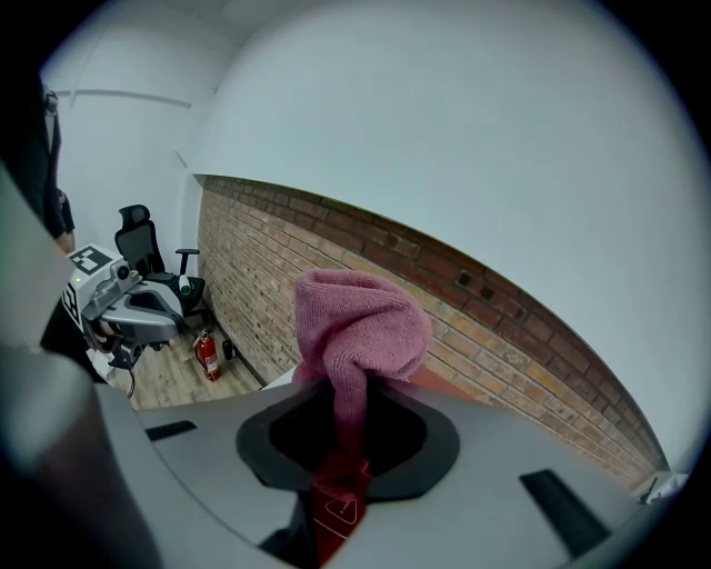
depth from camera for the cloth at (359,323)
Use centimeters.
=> 9.1 cm from the camera.
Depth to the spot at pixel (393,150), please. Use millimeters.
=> Its depth is about 341 mm.
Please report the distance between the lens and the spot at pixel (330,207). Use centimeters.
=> Depth: 58.9 cm.
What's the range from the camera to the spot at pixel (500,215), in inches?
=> 10.6 in or so.
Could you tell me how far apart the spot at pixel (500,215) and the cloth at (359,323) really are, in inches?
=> Just about 15.2 in.
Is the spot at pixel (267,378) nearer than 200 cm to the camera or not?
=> Yes.
